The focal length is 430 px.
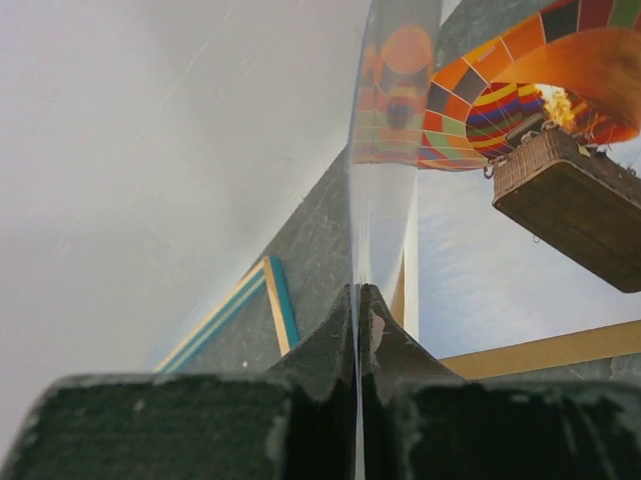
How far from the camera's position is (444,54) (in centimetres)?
59.3

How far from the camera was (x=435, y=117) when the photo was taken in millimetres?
535

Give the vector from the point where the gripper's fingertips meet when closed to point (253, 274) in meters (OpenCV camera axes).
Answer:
(-0.110, 0.032, 0.506)

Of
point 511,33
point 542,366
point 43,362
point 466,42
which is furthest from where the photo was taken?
point 43,362

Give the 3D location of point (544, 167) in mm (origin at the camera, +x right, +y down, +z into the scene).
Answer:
(209, -68, 384)

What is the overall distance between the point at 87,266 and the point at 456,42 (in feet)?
2.007

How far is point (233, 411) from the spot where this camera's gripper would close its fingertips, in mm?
117

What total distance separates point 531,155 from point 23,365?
75.5cm

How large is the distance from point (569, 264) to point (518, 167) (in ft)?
0.397

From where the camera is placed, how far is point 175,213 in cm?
66.1

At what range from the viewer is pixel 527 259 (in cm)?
35.6

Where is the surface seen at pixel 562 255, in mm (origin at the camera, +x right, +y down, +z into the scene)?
(197, 13, 334)

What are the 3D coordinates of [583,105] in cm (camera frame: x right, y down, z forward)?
(24.9, -12.8, 38.4)

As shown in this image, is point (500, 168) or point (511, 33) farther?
point (511, 33)

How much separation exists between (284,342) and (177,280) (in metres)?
0.268

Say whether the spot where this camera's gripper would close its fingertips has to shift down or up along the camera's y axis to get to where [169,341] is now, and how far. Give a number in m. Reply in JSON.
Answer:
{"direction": "down", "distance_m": 0.153}

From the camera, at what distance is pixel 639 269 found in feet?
0.939

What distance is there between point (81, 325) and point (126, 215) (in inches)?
7.61

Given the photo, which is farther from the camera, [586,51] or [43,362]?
[43,362]

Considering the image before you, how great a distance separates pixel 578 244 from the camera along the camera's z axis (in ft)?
1.078

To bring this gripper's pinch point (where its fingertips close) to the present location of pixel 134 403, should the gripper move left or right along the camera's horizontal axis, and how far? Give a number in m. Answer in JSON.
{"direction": "left", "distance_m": 0.028}

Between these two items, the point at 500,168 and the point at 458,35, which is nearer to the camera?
the point at 500,168

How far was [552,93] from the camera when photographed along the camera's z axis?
1.369 ft

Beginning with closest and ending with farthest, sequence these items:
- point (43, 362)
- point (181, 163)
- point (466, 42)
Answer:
point (466, 42)
point (181, 163)
point (43, 362)

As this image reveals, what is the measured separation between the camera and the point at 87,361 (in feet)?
2.370

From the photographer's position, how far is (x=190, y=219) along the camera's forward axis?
67.3 cm

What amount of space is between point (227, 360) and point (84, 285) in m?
0.239
